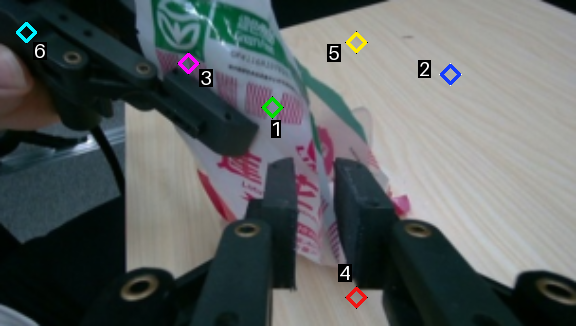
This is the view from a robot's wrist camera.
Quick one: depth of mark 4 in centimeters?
Approximately 20.6 centimetres.
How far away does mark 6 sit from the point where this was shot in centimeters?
Approximately 11.8 centimetres.
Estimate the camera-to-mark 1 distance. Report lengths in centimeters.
Approximately 12.7 centimetres.
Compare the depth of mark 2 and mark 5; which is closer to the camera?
Mark 2.
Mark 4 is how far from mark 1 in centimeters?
Approximately 15.0 centimetres.
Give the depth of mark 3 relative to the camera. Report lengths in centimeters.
Approximately 12.8 centimetres.
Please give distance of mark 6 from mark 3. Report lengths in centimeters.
Approximately 6.3 centimetres.
